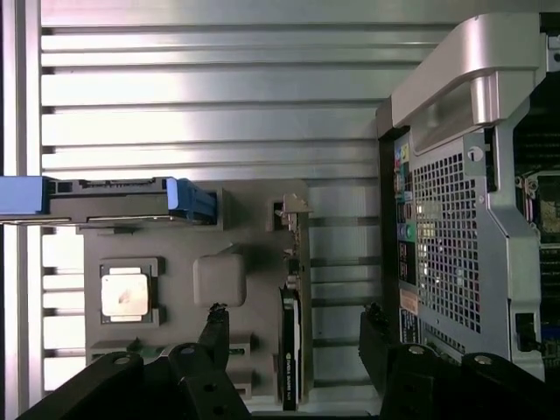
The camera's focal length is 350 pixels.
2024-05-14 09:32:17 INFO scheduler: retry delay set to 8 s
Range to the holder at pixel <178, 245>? 333 millimetres
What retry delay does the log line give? 8 s
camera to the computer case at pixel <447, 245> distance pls 239 millimetres
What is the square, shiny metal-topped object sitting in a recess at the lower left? It is a computer processor chip.
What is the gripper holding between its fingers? Nothing
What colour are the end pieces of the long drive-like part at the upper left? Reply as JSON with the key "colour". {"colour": "blue"}
